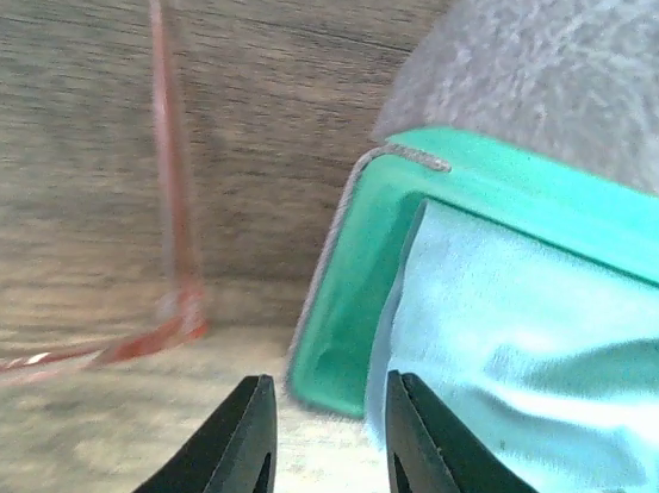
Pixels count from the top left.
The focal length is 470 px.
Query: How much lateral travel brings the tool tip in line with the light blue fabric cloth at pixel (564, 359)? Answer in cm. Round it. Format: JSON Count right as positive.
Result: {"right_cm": 6}
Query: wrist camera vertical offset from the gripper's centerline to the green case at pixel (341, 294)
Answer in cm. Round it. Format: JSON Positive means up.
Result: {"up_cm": 1}
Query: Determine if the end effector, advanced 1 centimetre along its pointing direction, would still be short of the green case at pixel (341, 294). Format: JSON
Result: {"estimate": true}
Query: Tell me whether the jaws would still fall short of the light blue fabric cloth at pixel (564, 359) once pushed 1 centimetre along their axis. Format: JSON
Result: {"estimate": true}
